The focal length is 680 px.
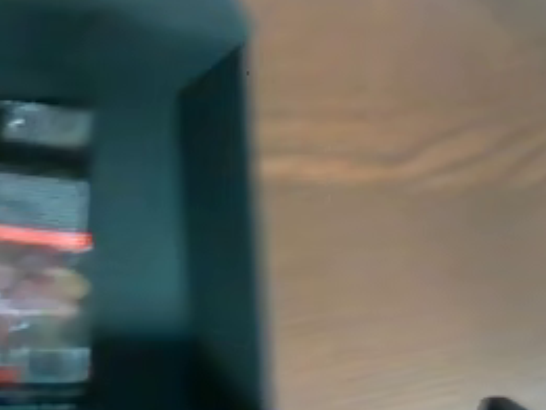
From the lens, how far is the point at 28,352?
301 mm

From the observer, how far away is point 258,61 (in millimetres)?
430

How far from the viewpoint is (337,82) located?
467 mm

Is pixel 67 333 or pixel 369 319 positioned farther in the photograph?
pixel 369 319

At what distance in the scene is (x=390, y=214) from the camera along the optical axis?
471 millimetres

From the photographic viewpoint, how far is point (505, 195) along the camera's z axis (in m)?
0.55

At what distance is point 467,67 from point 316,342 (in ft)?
0.87

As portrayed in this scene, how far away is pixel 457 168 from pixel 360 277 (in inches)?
5.12

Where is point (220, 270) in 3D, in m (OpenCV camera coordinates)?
(-0.027, 0.032, 0.335)

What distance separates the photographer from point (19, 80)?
33.1 centimetres

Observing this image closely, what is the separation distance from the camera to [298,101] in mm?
444

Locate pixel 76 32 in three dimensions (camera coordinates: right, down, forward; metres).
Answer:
(-0.089, -0.078, 0.298)

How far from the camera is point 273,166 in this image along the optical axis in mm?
421

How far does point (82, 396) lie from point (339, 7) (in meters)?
0.31

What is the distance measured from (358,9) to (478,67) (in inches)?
4.84

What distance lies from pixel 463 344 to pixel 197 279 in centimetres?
22.0

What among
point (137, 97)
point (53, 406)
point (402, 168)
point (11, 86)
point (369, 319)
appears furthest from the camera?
point (402, 168)

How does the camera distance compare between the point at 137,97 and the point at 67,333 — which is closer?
the point at 67,333

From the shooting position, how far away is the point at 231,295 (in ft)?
1.07

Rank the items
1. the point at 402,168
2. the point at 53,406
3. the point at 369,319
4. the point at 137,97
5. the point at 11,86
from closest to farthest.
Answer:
1. the point at 53,406
2. the point at 11,86
3. the point at 137,97
4. the point at 369,319
5. the point at 402,168

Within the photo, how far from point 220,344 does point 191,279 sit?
4.4 cm

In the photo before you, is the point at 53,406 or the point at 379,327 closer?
the point at 53,406

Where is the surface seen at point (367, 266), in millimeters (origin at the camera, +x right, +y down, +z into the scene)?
(59, 40, 450)
